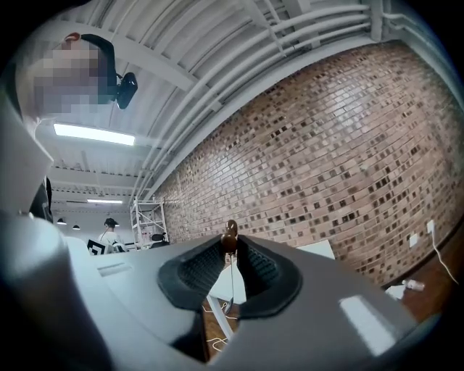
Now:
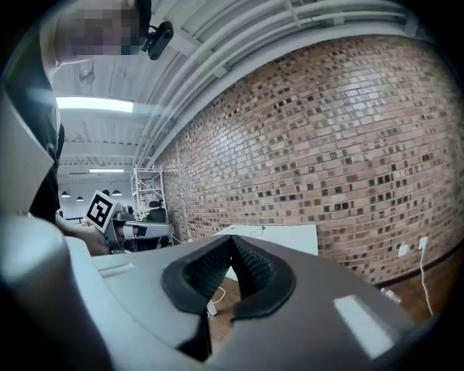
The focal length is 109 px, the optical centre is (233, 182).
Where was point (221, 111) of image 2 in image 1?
[221, 143]
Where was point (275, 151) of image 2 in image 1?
[279, 177]
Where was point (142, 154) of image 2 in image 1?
[141, 186]
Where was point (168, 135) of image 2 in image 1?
[168, 167]
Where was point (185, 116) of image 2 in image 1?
[185, 148]
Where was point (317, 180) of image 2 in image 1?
[322, 198]
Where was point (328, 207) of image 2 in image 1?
[336, 221]
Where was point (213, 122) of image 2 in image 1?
[214, 153]
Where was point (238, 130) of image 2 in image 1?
[239, 160]
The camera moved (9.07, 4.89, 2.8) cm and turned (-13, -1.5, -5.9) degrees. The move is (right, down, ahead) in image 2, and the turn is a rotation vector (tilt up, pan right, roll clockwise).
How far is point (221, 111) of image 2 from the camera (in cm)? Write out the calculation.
Same point in image 1: (221, 143)
Lens distortion: too large to triangulate
Depth by eye ~ 118.2 cm
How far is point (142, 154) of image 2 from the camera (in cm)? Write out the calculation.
Same point in image 1: (141, 186)
Lens distortion: too large to triangulate
Depth by eye ~ 258.8 cm
